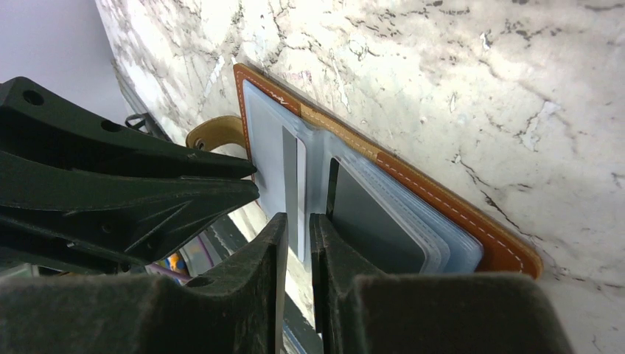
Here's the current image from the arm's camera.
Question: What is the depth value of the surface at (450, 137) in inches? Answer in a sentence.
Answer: The distance from the camera to the surface at (450, 137) is 3.6 in.

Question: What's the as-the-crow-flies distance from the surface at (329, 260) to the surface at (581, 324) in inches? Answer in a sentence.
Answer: Measured point to point, the surface at (329, 260) and the surface at (581, 324) are 2.6 in apart.

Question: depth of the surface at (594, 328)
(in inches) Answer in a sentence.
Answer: The estimated depth of the surface at (594, 328) from the camera is 3.1 in.

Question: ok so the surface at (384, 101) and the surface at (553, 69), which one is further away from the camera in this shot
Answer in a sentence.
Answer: Of the pair the surface at (384, 101) and the surface at (553, 69), the one farther out is the surface at (384, 101).

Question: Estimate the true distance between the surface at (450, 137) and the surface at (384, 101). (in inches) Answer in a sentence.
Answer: Between the surface at (450, 137) and the surface at (384, 101), the distance is 1.0 in.

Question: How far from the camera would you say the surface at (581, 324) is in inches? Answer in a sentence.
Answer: The depth of the surface at (581, 324) is 3.2 in.

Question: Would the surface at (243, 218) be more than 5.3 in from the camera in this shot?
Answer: Yes

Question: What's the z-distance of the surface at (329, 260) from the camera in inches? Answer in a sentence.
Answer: From the lens, the surface at (329, 260) is about 3.5 in away.

